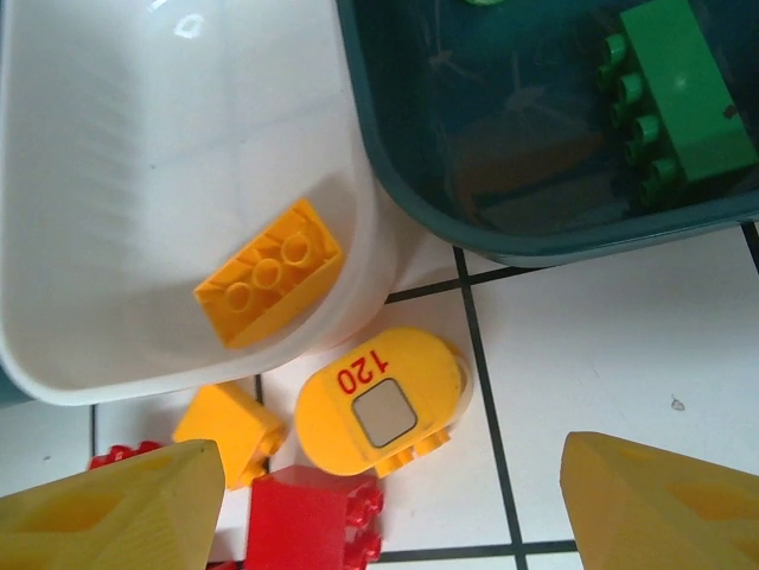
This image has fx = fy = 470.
Which way, right or left, should the green brick at x=682, y=101 be pushed, as seen from the camera, to bring it to the middle of the picture? -> Left.
If the arm jogs its gripper a bit to the left in the camera image, does that move it toward or away from the green brick at x=682, y=101? -> Away from.
